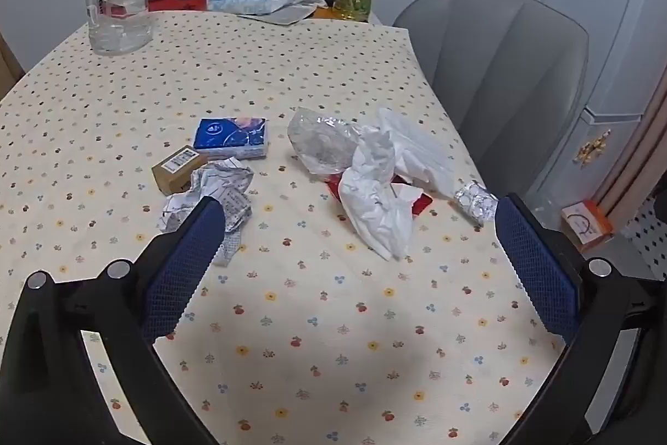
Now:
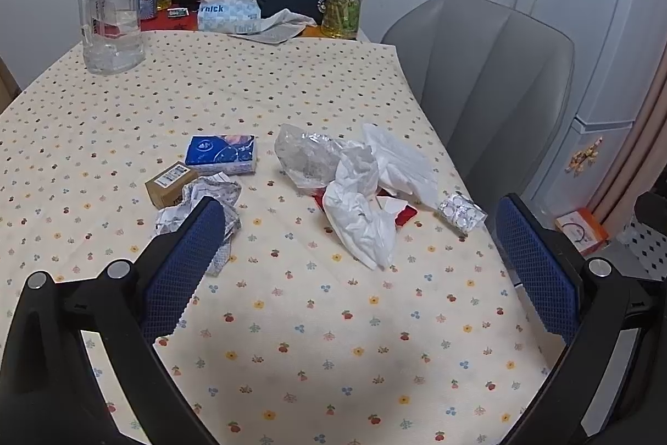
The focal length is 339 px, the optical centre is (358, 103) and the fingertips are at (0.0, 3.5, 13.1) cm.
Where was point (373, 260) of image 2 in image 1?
[388, 250]
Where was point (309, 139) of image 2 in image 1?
[325, 124]
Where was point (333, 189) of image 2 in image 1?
[350, 176]
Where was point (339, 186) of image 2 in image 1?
[356, 173]
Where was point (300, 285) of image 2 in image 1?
[313, 275]
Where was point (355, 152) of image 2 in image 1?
[373, 138]
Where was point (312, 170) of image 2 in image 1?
[327, 155]
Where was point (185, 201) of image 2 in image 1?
[193, 187]
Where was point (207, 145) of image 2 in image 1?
[216, 128]
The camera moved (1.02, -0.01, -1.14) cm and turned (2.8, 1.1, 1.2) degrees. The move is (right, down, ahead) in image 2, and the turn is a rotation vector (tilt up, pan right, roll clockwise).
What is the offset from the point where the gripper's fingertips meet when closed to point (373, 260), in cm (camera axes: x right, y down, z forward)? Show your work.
Match in image 1: (388, 250)
Lens distortion: too large to triangulate
Estimated depth ~ 26.9 cm
Right of the camera ~ 1.3 cm
Down from the camera ~ 13.5 cm
From the fingertips = (right, down, depth) - fingertips = (1.3, 13.5, 26.9) - (0.0, 3.5, 13.1) = (1.3, 10.0, 13.8) cm
Would closing now pinch that exact spot? no
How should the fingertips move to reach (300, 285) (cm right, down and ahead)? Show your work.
Match in image 1: (313, 275)
Lens distortion: too large to triangulate
Estimated depth ~ 23.9 cm
Right of the camera ~ -4.6 cm
Down from the camera ~ 14.5 cm
From the fingertips = (right, down, depth) - fingertips = (-4.6, 14.5, 23.9) - (0.0, 3.5, 13.1) = (-4.6, 11.0, 10.8) cm
Would closing now pinch that exact spot? no
